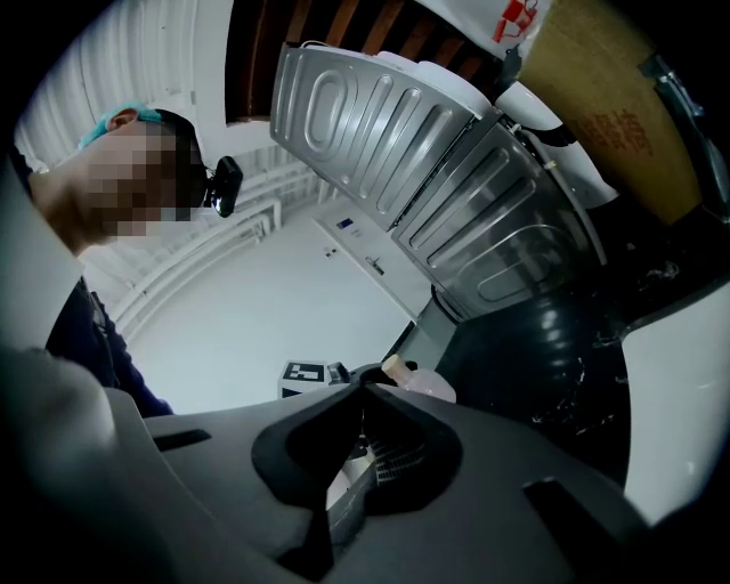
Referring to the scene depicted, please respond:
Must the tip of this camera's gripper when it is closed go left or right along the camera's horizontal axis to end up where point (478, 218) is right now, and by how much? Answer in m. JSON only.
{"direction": "right", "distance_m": 0.323}

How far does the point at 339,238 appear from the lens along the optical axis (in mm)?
2364

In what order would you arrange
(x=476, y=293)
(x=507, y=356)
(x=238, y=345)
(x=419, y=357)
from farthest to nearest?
(x=419, y=357) → (x=238, y=345) → (x=476, y=293) → (x=507, y=356)

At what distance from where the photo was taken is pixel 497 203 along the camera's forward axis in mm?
347

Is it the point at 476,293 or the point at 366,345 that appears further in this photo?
the point at 366,345

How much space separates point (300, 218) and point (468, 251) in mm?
2369

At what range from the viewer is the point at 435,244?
54.9cm

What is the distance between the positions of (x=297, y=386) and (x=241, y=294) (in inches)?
77.80

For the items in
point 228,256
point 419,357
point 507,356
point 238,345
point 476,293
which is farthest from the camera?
point 419,357

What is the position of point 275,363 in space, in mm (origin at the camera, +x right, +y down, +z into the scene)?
(-926, 703, 1590)

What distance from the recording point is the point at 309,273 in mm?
2037

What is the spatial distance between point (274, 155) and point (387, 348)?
8.653 ft

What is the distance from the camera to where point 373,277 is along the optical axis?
7.701ft

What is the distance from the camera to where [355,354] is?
1.915 m

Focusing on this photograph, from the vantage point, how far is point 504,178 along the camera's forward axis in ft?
0.981

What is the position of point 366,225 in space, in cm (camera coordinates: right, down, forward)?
(2.5, -112.6, 264.1)

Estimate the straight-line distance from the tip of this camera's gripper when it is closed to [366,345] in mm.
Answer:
1968

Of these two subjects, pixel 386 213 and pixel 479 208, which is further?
pixel 386 213

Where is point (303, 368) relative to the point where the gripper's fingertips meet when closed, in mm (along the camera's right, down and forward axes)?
(-77, 48, 111)

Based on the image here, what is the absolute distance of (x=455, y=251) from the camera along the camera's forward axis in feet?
1.686

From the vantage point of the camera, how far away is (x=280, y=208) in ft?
5.937

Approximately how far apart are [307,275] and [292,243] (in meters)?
0.499

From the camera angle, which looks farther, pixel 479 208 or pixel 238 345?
pixel 238 345

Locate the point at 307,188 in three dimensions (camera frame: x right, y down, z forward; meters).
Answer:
(-0.876, -1.617, 2.289)

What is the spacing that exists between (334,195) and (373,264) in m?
1.353

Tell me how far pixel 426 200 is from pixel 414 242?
0.532 feet

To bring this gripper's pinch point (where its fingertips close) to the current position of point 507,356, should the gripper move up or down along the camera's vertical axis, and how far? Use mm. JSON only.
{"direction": "down", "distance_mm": 32}
